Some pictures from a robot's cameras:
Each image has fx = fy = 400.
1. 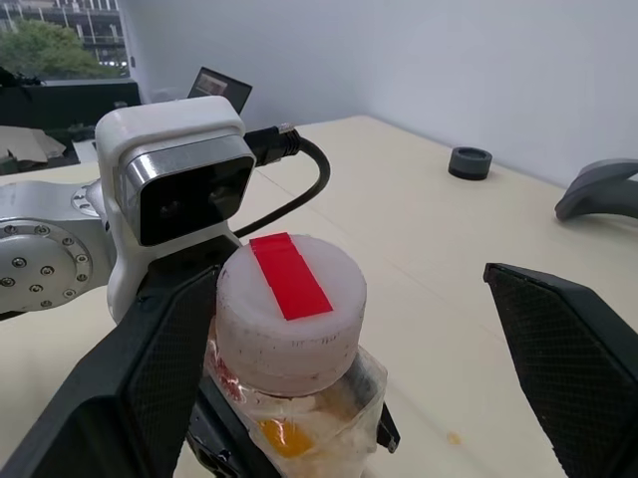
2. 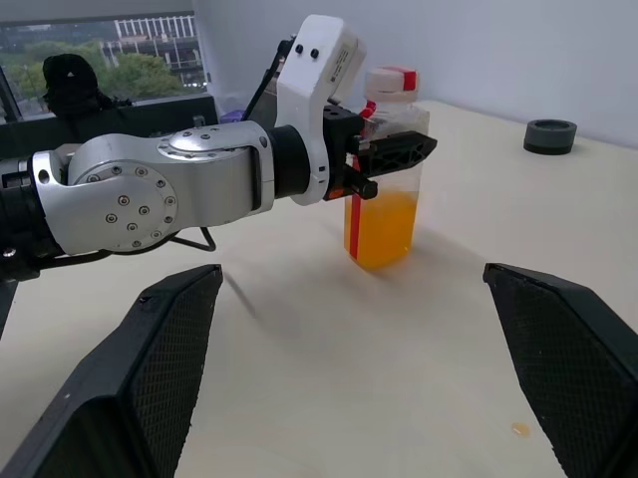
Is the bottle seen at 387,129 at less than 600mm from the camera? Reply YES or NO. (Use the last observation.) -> YES.
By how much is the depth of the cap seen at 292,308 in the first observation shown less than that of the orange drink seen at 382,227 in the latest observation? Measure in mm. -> 235mm.
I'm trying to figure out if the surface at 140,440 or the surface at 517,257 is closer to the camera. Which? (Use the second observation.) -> The surface at 140,440.
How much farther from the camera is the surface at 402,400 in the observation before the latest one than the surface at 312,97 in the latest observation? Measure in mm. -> 38mm.
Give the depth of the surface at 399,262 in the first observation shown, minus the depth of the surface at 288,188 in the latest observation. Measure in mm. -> 142mm.
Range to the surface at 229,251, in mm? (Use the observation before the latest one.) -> 159mm.
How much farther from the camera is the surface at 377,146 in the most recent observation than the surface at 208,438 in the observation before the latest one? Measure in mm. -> 155mm.
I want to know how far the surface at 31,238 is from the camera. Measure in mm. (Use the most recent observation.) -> 202mm.
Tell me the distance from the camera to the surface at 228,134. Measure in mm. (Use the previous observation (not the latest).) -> 125mm.
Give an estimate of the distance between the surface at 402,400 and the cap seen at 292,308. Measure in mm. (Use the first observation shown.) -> 211mm.
